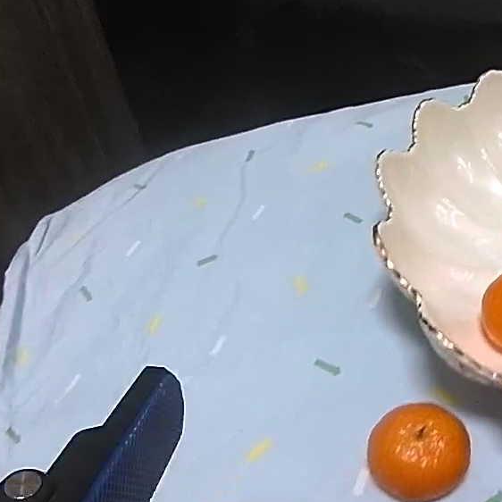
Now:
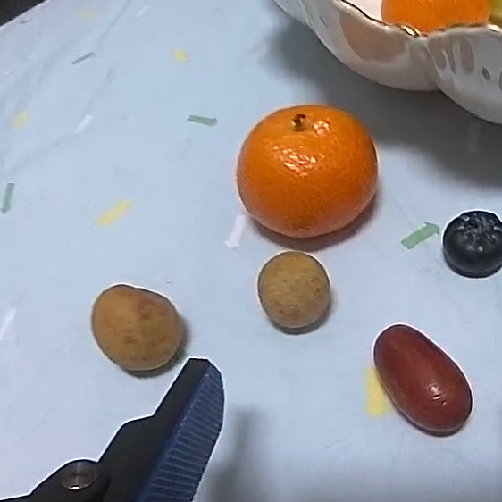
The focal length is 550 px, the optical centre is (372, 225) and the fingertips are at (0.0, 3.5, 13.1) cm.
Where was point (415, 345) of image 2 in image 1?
out of view
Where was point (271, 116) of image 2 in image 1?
[393, 412]
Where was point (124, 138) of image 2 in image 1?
[259, 372]
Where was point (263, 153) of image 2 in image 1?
[388, 446]
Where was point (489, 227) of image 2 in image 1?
out of view
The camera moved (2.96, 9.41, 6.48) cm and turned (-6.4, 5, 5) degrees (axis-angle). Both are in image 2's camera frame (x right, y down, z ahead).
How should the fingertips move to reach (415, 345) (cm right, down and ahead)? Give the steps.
Match in image 1: out of view, so can't triangulate
Depth by eye ~ 14.1 cm
Right of the camera = (x - centre x) * depth / focal length = (415 - 372) * 14.1 / 550 = 1.1 cm
Down from the camera = (y - centre y) * depth / focal length = (345 - 225) * 14.1 / 550 = 3.1 cm
Offset = (right, down, depth) - fingertips = (1.1, 3.1, 14.1) - (0.0, 3.5, 13.1) = (1.1, -0.4, 1.0) cm
Between the fingers? maybe
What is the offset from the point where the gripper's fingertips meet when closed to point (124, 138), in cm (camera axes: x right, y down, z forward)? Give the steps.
Match in image 1: (259, 372)
Lens distortion: too large to triangulate
Depth by eye ~ 22.8 cm
Right of the camera ~ -11.2 cm
Down from the camera ~ -3.9 cm
Offset = (right, down, depth) - fingertips = (-11.2, -3.9, 22.8) - (0.0, 3.5, 13.1) = (-11.2, -7.4, 9.7) cm
Between the fingers? no
